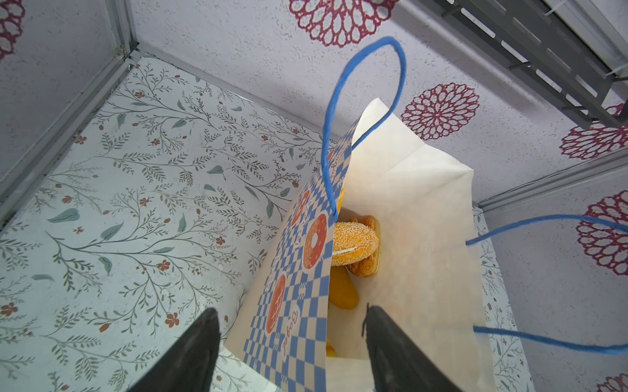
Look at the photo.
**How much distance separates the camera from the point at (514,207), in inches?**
29.8

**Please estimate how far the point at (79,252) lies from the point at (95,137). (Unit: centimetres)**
18.5

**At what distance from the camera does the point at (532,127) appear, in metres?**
0.554

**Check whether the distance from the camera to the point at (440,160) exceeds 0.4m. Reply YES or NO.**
NO.

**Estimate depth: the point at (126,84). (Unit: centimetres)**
43.6

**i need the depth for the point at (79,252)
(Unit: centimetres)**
31.0

